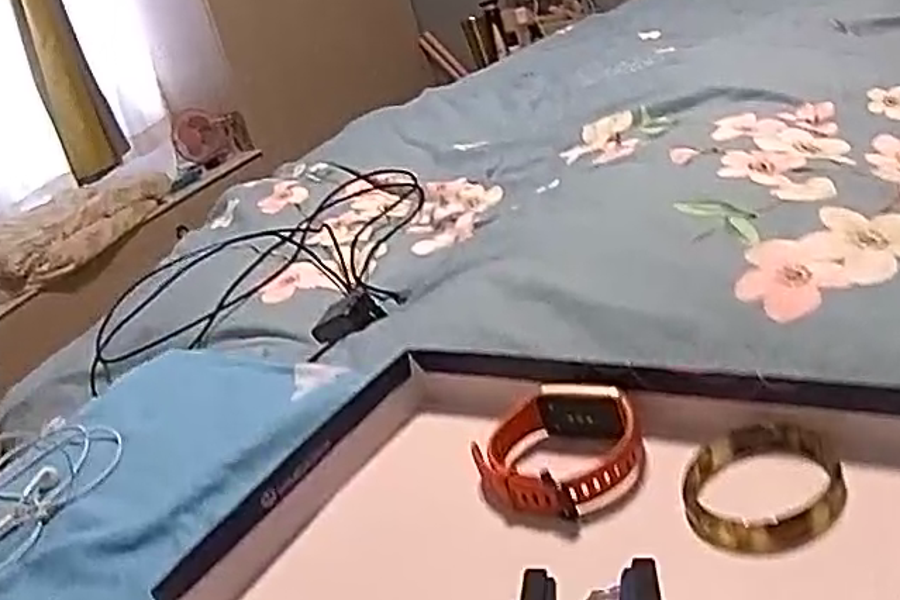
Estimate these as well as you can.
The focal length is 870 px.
If the photo were mistakenly rotated 180 degrees and then flipped left-to-right, which side of centre would the orange watch be on, left or right? -> right
Turned upside down by a half turn, would the image show the orange watch in its right half? -> no
